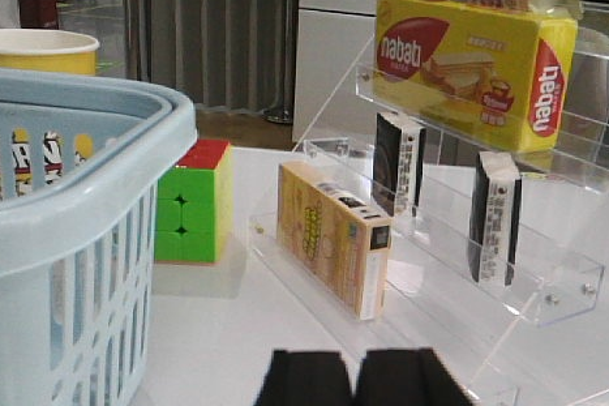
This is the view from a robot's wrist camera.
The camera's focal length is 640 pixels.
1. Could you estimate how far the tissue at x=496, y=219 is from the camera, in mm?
401 millimeters
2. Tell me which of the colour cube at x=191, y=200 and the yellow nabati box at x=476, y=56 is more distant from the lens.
the colour cube
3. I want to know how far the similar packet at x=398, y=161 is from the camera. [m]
0.496 meters
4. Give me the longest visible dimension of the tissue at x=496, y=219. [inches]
3.3 inches
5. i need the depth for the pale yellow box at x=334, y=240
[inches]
20.2 inches
